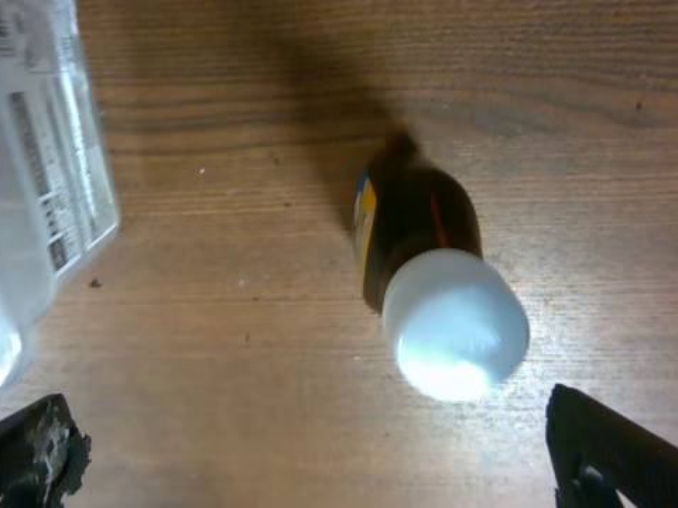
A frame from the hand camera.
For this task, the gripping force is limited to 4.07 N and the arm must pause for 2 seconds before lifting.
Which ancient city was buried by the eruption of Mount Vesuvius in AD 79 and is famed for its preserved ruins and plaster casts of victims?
Pompeii
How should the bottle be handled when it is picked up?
It should be gripped gently but firmly around its body and kept upright in case it contains liquid.
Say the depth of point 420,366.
10.3 cm
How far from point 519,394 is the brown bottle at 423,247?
16.2 cm
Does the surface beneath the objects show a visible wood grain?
Yes, the surface shows a visible wood grain.
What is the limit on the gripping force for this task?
The gripping force is limited to 4.07 N.
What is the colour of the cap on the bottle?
White
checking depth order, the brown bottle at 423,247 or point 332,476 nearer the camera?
The brown bottle at 423,247
